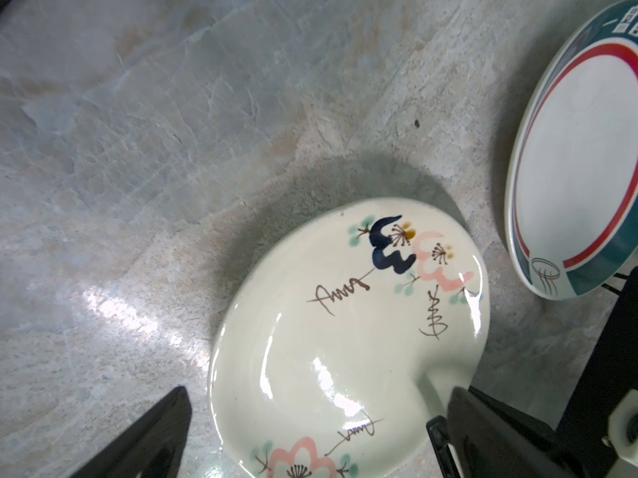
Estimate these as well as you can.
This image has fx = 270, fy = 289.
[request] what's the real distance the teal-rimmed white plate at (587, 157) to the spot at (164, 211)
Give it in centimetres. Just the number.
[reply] 32.3
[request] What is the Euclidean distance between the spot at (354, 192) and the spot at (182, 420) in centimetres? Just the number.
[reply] 13.2
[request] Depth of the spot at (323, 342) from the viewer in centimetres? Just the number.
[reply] 18.2
